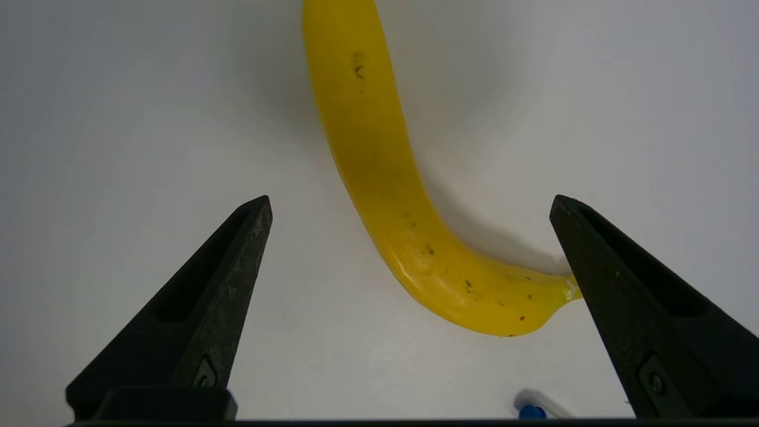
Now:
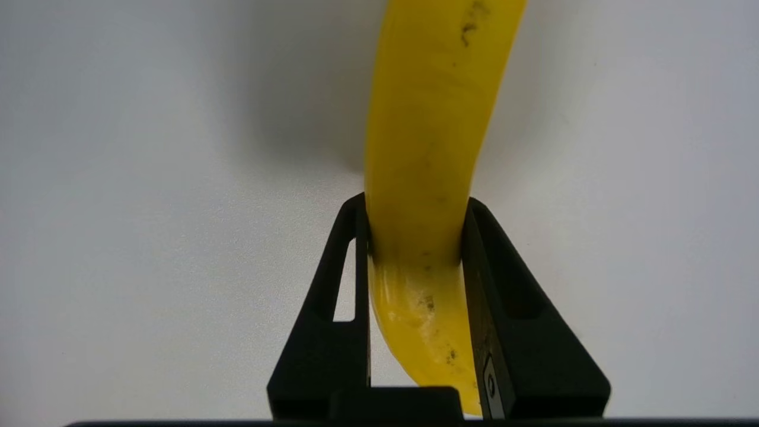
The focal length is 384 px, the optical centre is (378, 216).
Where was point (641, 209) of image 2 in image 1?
[583, 183]
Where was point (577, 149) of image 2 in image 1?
[514, 145]
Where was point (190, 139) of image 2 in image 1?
[233, 187]
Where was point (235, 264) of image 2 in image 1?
[274, 276]
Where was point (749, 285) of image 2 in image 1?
[705, 233]
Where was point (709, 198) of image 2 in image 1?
[637, 164]
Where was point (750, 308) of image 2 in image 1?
[716, 254]
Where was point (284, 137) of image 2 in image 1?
[297, 174]
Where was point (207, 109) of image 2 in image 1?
[242, 164]
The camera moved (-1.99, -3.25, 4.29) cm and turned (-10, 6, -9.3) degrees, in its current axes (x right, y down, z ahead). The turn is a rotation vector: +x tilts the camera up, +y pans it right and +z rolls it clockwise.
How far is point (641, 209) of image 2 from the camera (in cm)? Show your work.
In image 1: (583, 183)
Lens distortion: small
Without the rotation = (583, 183) rotated by (10, -6, 9.3) degrees = (546, 147)
Disparity in x = 546 - 641 = -95 px
Pixels from centre = 546 - 378 = 168 px
Depth = (focal length · move right - pixels from centre · move ahead) / disparity = (384 · (-1.99) - 168 · 4.29) / (-95) = (-764.16 - 720.72) / (-95) = -1484.88 / (-95) = 15.6 cm
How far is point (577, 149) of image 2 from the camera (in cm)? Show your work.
In image 1: (514, 145)
Lens distortion: small
Without the rotation = (514, 145) rotated by (10, -6, 9.3) degrees = (490, 97)
Disparity in x = 490 - 577 = -87 px
Pixels from centre = 490 - 378 = 112 px
Depth = (focal length · move right - pixels from centre · move ahead) / disparity = (384 · (-1.99) - 112 · 4.29) / (-87) = (-764.16 - 480.48) / (-87) = -1244.64 / (-87) = 14.3 cm
